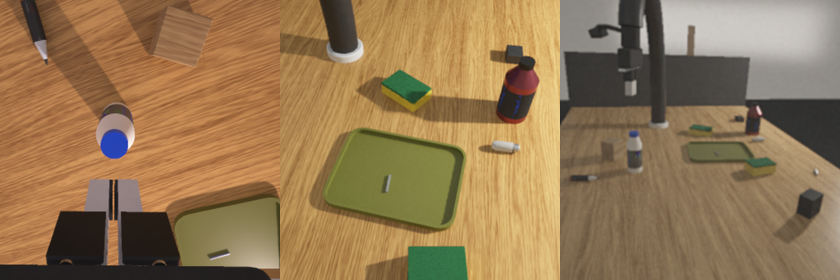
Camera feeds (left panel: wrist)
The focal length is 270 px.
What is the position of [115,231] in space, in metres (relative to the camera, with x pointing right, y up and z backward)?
(-0.045, -0.166, -0.474)

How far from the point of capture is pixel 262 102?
0.42 m

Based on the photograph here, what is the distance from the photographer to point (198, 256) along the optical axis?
0.50m

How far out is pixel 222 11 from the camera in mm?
380

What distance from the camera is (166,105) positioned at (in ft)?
1.35

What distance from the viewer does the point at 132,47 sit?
0.39 m

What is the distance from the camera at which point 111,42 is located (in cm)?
38.1

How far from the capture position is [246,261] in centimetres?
50.6

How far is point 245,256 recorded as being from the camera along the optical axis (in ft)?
1.65

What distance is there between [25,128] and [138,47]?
0.20 meters

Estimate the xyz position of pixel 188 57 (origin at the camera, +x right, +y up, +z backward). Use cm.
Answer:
(5.4, 9.3, -32.9)

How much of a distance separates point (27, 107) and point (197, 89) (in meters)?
0.25

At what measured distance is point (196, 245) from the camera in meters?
0.49

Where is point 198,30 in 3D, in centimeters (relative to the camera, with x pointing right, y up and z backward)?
(6.3, 12.0, -32.1)
